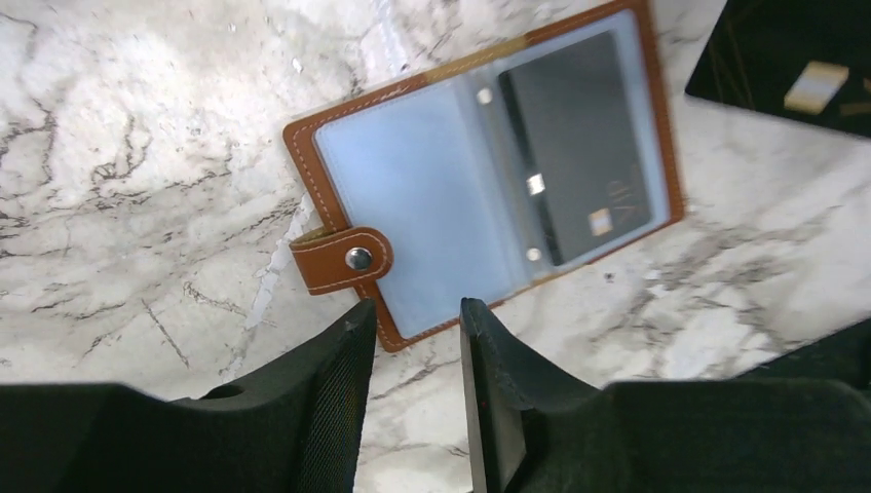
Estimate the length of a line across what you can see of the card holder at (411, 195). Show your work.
Physical size: about 17.2 cm
Opposite edges: (294, 256), (667, 111)
Apparent size = sqrt((667 - 294)^2 + (256 - 111)^2) = 400 px
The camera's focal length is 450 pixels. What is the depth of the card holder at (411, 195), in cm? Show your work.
Distance from the camera = focal length * physical size / apparent size = 450 * 17.2 / 400 = 19.4 cm
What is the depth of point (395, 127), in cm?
17.2
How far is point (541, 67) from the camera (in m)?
0.178
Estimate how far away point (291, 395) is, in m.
0.070
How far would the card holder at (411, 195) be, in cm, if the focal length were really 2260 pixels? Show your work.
Distance from the camera = focal length * physical size / apparent size = 2260 * 17.2 / 400 = 97.2 cm
